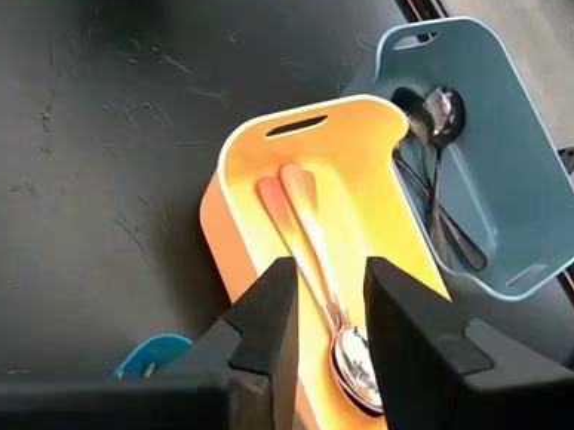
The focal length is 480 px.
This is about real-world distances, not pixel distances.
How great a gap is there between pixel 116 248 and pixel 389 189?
182 mm

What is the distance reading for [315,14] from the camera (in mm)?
414

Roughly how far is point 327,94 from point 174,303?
0.21 metres

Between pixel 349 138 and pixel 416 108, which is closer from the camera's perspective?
pixel 349 138

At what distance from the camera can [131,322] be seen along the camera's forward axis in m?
0.28

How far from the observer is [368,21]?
0.44 metres

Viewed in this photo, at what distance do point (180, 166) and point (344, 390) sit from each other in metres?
0.18

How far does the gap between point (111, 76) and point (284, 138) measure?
0.12 meters

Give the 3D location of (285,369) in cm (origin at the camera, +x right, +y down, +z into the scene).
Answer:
(0.0, 2.3, 7.2)

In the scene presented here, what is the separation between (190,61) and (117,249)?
14.6 centimetres

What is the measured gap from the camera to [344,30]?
16.74 inches

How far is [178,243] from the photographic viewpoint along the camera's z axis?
0.31m

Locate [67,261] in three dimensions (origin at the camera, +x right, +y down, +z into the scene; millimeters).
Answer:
(-124, 26, 274)

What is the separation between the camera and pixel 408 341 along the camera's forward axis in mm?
79

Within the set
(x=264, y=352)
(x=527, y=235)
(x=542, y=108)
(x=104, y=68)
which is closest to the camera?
(x=264, y=352)

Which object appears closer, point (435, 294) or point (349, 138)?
point (435, 294)

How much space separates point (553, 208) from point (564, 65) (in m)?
2.22

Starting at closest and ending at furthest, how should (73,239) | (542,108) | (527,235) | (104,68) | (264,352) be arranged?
(264,352) → (73,239) → (104,68) → (527,235) → (542,108)

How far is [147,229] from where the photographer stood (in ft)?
0.98

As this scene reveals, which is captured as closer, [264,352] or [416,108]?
[264,352]

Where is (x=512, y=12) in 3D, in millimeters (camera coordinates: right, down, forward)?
(1024, -919, 2143)

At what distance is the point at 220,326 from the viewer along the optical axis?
2.84 inches

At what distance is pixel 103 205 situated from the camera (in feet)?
0.95
